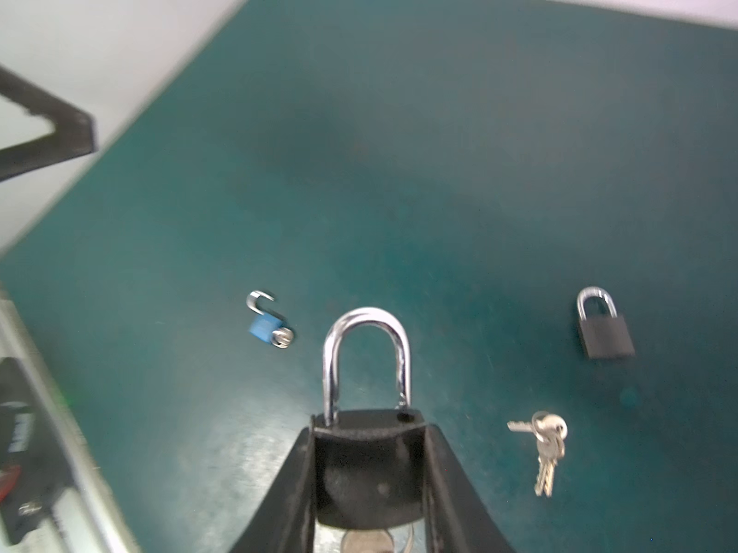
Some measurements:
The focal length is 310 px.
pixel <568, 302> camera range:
26.3 cm
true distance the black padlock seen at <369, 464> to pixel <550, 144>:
34.3 cm
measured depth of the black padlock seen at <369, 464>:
8.5 cm
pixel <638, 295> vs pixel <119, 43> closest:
Pixel <638, 295>
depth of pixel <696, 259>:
24.9 cm
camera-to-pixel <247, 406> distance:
30.2 cm
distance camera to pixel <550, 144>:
31.5 cm
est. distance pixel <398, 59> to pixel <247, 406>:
43.6 cm
